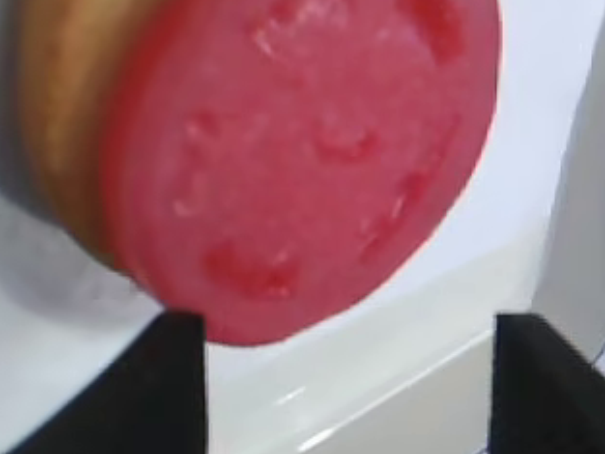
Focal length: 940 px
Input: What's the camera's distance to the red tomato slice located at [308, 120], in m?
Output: 0.159
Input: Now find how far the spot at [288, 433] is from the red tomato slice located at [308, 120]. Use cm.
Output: 10.9
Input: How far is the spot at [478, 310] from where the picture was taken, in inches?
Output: 11.1
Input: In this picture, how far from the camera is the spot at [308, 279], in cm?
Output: 17.8
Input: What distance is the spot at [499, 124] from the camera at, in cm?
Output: 23.9
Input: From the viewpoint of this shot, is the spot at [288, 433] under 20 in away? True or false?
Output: True.
